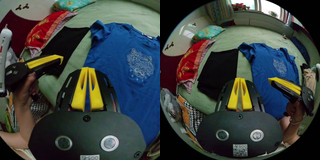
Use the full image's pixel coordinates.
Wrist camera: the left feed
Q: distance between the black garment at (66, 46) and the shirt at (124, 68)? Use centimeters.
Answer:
33.2 centimeters
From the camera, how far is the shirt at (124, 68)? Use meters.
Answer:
0.210 meters
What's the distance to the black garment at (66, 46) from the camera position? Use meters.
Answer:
0.342 meters
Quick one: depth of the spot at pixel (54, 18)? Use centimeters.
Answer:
42.5 centimeters
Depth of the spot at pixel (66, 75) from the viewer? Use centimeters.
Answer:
31.8 centimeters
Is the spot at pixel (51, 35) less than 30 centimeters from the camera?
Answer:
No
